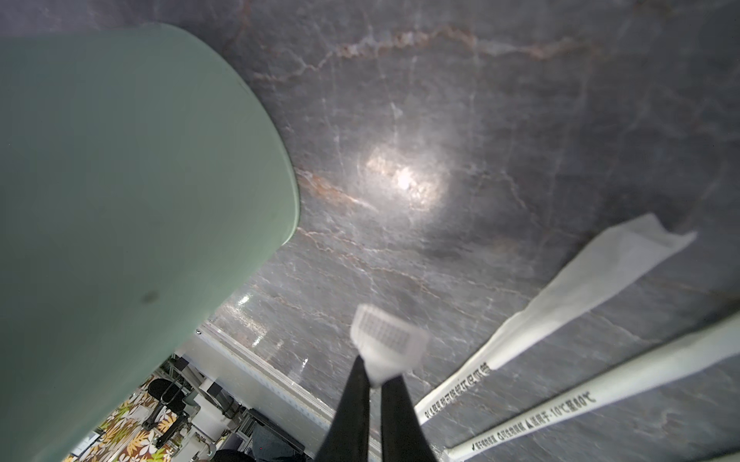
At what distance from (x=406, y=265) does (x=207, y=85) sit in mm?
95

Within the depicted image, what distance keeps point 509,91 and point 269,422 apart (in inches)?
31.71

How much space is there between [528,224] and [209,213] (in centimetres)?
9.8

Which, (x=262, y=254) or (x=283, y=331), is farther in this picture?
(x=283, y=331)

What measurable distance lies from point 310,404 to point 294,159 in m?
0.353

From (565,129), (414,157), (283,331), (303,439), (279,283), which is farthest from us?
(303,439)

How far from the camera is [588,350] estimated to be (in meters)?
0.094

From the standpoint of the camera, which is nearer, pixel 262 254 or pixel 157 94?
pixel 157 94

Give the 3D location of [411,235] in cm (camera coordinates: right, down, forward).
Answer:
(1.5, 0.4, 10.1)

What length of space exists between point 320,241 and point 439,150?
0.076m

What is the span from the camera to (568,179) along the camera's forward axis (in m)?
0.067

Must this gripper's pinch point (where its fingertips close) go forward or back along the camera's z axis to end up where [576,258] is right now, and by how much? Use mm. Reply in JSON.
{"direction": "back", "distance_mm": 21}

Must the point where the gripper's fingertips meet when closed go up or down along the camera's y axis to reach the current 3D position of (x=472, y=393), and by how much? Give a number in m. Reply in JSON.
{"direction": "down", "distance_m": 0.038}

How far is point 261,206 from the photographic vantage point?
99 millimetres

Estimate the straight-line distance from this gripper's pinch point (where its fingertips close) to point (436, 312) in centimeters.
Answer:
4.0

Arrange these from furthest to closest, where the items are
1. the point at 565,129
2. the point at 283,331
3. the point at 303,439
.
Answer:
the point at 303,439
the point at 283,331
the point at 565,129

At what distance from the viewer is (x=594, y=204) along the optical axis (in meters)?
0.067

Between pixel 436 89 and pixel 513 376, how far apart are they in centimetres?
12.2

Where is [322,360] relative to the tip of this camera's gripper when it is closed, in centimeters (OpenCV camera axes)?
(-4.4, 6.1, 13.2)

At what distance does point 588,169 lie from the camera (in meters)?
0.064

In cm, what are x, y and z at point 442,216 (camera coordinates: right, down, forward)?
(2.4, -0.3, 9.0)

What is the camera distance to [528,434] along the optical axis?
144 mm

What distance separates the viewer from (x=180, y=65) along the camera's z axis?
3.26 inches

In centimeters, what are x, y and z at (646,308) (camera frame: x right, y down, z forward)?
(8.1, 2.3, 7.6)

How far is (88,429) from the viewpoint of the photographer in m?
0.072

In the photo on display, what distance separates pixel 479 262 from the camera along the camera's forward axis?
9.4 centimetres

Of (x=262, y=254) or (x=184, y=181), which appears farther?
(x=262, y=254)
